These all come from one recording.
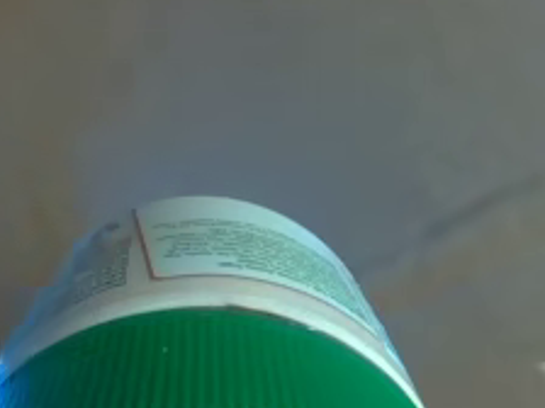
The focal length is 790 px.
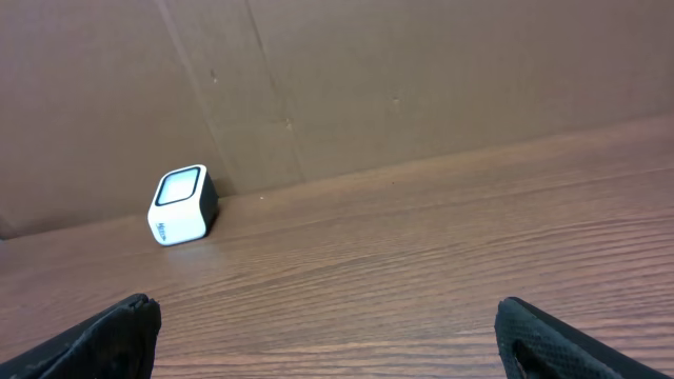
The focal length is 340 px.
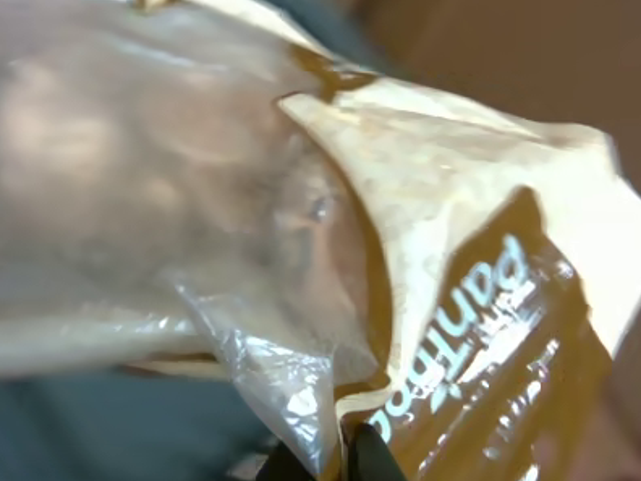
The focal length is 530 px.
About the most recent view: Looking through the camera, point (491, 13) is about 56.4 cm away.
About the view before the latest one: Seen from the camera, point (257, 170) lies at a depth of 66.6 cm.
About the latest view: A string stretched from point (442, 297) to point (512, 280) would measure 2.4 cm.
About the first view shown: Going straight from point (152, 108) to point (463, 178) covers 8.9 cm.
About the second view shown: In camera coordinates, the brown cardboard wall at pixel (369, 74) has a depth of 55.9 cm.
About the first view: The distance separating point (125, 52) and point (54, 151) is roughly 3.7 cm.
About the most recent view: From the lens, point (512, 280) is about 12.3 cm away.
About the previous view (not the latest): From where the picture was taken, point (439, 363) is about 26.6 cm away.
